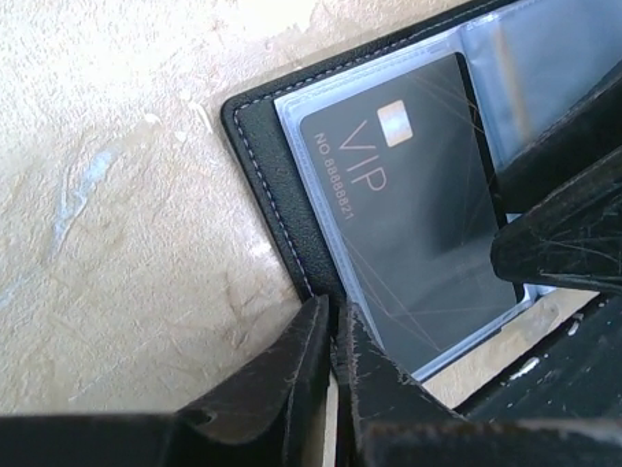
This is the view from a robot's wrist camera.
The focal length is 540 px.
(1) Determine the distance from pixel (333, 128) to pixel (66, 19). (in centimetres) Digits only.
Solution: 6.7
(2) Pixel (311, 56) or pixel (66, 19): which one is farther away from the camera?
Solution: pixel (311, 56)
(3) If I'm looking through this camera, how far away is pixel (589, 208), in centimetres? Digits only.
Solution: 11.9
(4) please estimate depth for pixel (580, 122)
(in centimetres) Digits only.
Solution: 14.6
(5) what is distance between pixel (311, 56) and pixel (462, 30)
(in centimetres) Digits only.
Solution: 4.7
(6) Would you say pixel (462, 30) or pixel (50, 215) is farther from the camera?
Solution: pixel (462, 30)
